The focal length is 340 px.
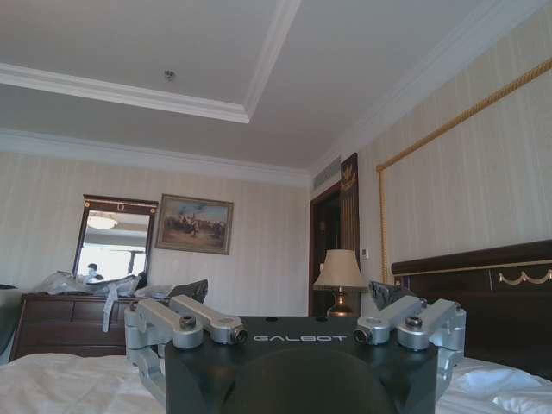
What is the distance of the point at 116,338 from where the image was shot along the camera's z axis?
2.918m

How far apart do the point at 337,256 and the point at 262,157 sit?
174.2cm

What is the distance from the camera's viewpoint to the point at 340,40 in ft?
7.007

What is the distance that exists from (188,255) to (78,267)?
1087mm

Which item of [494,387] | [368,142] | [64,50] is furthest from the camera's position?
[368,142]

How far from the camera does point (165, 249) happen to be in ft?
12.027

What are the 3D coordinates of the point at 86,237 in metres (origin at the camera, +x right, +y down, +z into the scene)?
(-1.905, 0.291, 3.444)

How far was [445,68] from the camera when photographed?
2.107 m

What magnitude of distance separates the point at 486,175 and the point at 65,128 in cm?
366.5

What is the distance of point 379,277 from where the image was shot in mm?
2593

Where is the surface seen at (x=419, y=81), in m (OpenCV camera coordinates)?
(1.027, -0.891, 2.335)

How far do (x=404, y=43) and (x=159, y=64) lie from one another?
1772 mm

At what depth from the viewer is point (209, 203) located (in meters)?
3.914

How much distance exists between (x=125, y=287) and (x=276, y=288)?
162.4 centimetres

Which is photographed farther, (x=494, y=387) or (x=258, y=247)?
(x=258, y=247)

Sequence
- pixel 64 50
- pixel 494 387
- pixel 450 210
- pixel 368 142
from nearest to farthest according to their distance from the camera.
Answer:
pixel 494 387 → pixel 450 210 → pixel 64 50 → pixel 368 142

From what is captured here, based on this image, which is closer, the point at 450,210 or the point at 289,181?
the point at 450,210

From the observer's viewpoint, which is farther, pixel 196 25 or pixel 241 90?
pixel 241 90

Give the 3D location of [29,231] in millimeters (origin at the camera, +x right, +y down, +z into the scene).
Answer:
(-2440, 225, 3364)

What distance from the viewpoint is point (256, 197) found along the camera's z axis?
409.6 cm

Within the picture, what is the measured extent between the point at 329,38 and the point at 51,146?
315.6 cm

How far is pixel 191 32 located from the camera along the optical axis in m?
2.258

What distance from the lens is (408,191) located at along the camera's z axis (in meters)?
2.359
